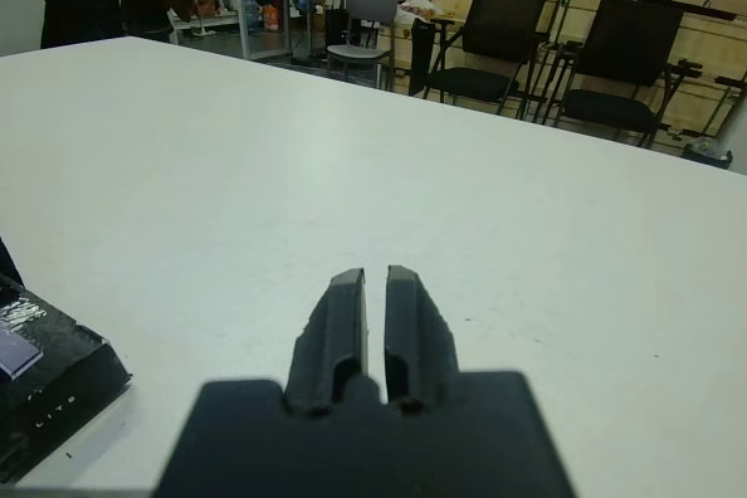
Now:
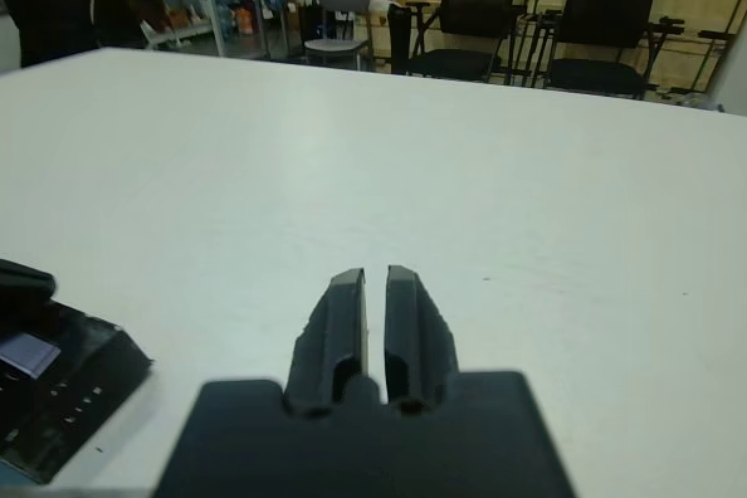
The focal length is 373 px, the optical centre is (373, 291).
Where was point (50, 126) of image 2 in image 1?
[63, 113]
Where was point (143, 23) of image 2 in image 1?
[170, 10]
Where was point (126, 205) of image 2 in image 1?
[126, 205]
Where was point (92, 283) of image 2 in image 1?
[82, 283]
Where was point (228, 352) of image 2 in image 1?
[204, 369]
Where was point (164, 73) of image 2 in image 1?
[182, 69]
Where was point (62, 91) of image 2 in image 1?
[79, 76]
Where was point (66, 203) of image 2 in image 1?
[67, 196]
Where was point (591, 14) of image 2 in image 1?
[611, 49]
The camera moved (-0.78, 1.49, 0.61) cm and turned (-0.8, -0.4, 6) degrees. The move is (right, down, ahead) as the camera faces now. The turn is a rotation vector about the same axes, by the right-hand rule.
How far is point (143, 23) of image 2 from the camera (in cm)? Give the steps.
In image 1: (170, 10)
Lens distortion: small
Without the rotation = (170, 10) rotated by (0.8, 0.4, -6) degrees = (143, 26)
Parallax in y = 26 - 23 = 3 px, too small to triangulate
Depth by eye ≈ 203.2 cm
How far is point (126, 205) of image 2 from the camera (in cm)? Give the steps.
In image 1: (126, 205)
Lens distortion: small
Without the rotation = (126, 205) rotated by (0.8, 0.4, -6) degrees = (121, 226)
Parallax in y = 226 - 205 = 21 px
Pixels from centre = 226 - 291 = -65 px
Depth = (focal length · move down - pixels from centre · move ahead) / parallax = (373 · 1.49 - (-65) · 0.61) / 21 = (555.77 - (-39.65)) / 21 = 595.42 / 21 = 28.4 cm
